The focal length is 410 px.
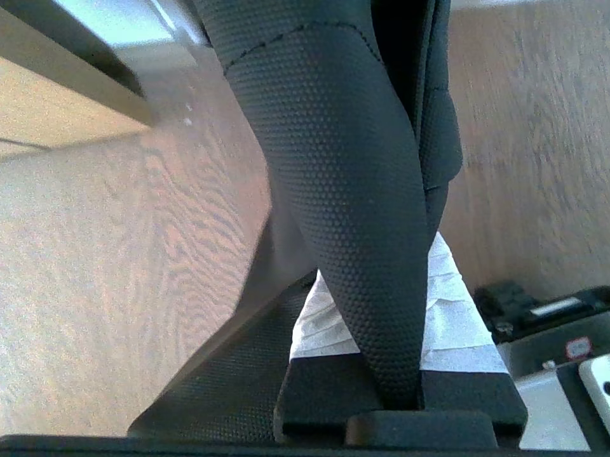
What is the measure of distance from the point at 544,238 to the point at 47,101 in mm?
777

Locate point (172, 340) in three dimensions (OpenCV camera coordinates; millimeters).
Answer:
(-218, 187, 704)

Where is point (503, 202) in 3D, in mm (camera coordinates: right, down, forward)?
(362, -47, 719)

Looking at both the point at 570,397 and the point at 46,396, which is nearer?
the point at 570,397

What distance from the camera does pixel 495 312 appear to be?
0.599m

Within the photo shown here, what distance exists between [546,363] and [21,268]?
76.2cm

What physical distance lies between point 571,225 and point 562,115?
205 millimetres

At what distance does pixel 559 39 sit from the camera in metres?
0.703

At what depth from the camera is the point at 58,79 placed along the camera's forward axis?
39.1 cm

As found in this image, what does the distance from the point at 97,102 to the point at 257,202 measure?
0.281 m

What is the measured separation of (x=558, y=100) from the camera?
0.712 metres

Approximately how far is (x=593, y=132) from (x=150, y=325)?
33.88 inches

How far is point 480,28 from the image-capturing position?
0.692 metres

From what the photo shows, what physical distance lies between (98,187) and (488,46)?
0.692 m

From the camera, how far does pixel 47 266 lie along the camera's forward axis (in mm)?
676

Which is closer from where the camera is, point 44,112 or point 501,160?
point 44,112

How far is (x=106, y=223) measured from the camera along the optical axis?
67.5cm

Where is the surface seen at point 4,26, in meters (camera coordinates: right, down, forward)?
(-0.217, -0.147, 0.320)

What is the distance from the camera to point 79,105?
460 millimetres

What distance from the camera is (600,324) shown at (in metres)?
0.477
